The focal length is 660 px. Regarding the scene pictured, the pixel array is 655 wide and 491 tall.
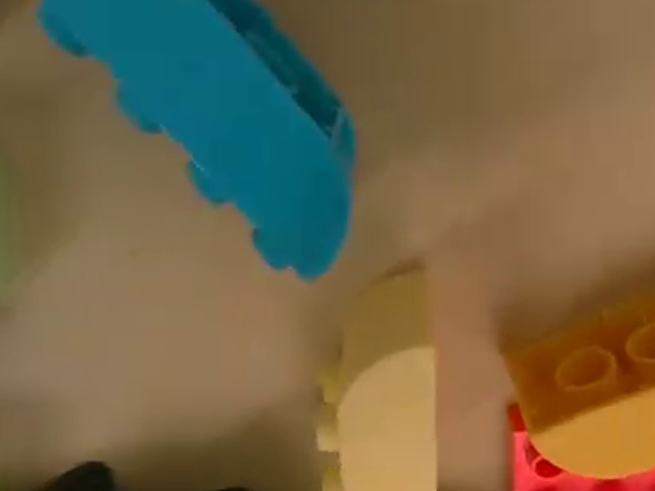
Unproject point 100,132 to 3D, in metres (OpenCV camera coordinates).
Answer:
(-0.047, -0.024, 0.144)

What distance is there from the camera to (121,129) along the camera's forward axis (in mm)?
143

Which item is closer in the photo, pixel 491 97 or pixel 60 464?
pixel 491 97

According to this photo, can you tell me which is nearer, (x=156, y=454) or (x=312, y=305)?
(x=312, y=305)

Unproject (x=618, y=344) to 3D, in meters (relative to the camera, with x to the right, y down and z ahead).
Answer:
(0.064, 0.022, 0.139)

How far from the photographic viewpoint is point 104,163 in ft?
0.480

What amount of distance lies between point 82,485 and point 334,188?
57mm

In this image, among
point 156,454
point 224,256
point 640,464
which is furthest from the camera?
point 156,454

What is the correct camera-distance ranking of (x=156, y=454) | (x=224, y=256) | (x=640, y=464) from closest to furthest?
(x=640, y=464) → (x=224, y=256) → (x=156, y=454)

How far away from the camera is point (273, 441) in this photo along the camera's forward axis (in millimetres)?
172

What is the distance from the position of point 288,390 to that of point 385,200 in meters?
0.055

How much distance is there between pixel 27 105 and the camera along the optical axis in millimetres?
143

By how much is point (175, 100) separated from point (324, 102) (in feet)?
0.105

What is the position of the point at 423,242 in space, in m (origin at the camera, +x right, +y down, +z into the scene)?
(0.022, -0.001, 0.147)

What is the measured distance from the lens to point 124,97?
110 millimetres

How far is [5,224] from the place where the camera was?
0.150 meters

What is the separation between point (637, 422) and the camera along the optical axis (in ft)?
0.413

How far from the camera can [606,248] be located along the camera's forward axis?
144 millimetres

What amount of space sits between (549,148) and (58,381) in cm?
13.0

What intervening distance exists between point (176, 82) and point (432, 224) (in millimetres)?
64

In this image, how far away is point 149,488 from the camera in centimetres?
18.2

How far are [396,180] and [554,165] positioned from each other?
0.034m

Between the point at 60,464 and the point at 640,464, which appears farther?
the point at 60,464
